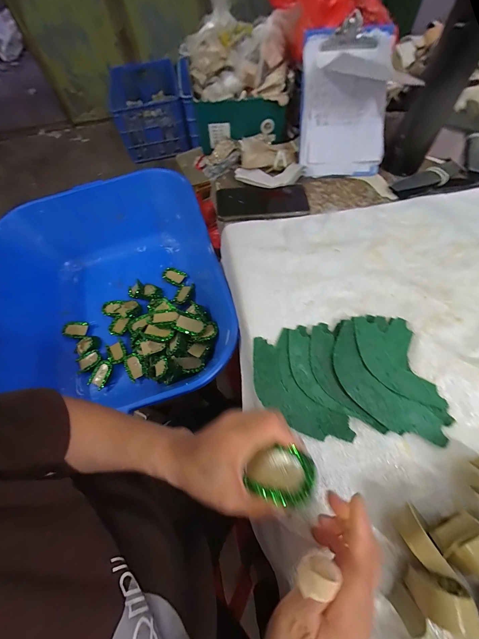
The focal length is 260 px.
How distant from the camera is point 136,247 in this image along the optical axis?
784 mm

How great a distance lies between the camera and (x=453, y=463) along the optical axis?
0.28 meters

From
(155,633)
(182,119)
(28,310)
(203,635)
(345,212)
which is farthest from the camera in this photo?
(182,119)

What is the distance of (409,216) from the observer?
457 millimetres

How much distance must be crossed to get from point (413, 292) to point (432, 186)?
0.25 m

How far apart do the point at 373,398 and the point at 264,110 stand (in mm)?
540

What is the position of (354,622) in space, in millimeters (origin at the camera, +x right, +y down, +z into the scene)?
(69, 183, 155)

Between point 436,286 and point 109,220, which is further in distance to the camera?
point 109,220

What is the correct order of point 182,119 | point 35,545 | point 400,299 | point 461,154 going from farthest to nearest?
1. point 182,119
2. point 461,154
3. point 400,299
4. point 35,545

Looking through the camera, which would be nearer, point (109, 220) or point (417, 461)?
point (417, 461)

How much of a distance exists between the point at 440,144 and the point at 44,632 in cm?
80.7

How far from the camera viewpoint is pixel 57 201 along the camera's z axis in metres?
0.67

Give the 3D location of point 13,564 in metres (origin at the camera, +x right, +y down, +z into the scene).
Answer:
(-0.129, 0.140, 0.144)

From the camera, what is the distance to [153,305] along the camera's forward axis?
2.204 ft

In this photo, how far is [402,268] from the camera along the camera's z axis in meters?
0.41

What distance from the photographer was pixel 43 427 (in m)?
0.24

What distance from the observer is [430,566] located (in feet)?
0.72

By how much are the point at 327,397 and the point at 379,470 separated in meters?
0.09

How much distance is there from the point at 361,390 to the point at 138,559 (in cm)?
28.9

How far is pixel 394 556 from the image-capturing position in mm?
245

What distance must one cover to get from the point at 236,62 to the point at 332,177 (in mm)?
285

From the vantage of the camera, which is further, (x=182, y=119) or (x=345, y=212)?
(x=182, y=119)

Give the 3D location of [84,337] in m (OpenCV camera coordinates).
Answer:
(-0.386, 0.047, 0.644)
